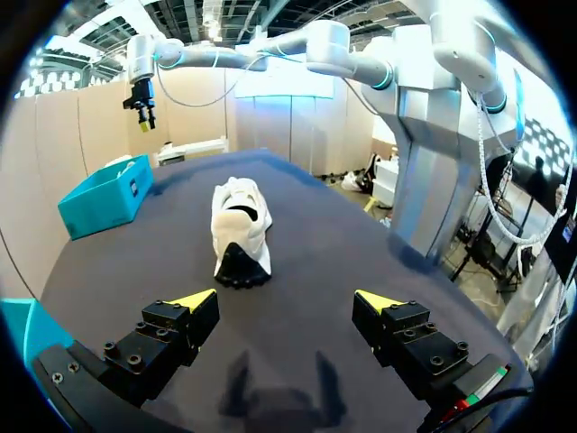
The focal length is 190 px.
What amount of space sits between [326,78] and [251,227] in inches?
80.74

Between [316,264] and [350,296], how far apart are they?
0.279ft

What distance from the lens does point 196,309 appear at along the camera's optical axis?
3.29 inches

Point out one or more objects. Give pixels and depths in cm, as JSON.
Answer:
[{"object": "sneaker", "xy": [242, 226], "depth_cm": 24.4}]

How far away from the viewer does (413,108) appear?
0.382 m

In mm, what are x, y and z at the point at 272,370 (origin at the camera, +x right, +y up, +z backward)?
(-17, -176, -174)

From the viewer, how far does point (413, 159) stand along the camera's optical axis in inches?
22.89

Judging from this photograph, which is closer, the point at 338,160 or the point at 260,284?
the point at 260,284

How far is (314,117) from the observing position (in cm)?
222.0

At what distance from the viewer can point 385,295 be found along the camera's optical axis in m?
0.264

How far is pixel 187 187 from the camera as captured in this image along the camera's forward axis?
629 millimetres

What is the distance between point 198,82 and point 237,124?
78.7 centimetres

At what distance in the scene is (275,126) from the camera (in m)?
2.185

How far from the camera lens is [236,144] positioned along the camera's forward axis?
7.266 ft

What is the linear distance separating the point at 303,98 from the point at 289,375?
2.565m

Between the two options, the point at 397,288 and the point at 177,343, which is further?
the point at 397,288

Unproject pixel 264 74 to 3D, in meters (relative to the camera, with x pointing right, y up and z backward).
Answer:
(-0.230, 1.515, -1.539)

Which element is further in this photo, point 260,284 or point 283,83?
point 283,83
